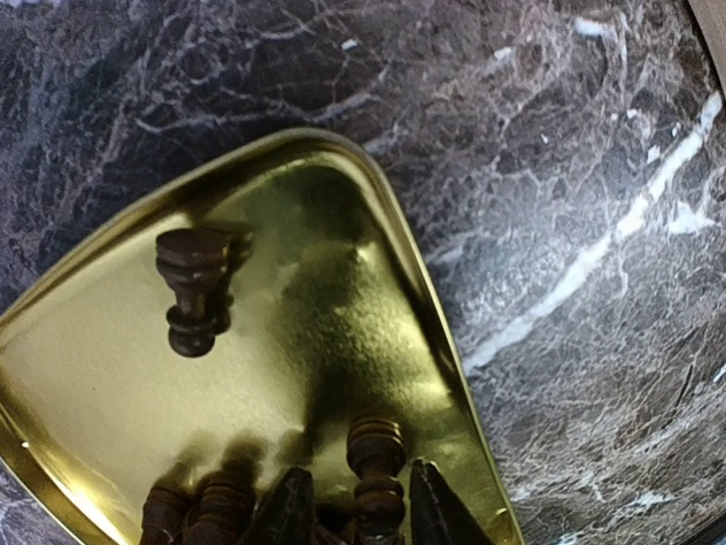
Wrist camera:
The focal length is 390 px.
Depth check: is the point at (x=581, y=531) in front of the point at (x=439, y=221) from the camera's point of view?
No
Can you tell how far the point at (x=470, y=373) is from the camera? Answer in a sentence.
In this image, the depth of the point at (x=470, y=373) is roughly 4 in.
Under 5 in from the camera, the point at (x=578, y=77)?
Yes
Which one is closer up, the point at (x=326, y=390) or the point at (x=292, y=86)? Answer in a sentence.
Of the point at (x=292, y=86) and the point at (x=326, y=390), the one nearer the lens is the point at (x=292, y=86).
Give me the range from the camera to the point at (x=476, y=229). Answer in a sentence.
From the look of it, the point at (x=476, y=229) is 3 in from the camera.
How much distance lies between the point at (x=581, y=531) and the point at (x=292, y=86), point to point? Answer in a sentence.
From the point at (x=581, y=531) to the point at (x=292, y=86) it is 7 in.
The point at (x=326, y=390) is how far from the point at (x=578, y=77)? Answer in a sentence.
In the real scene, the point at (x=578, y=77) and the point at (x=326, y=390) are separated by 4 in, point to point.
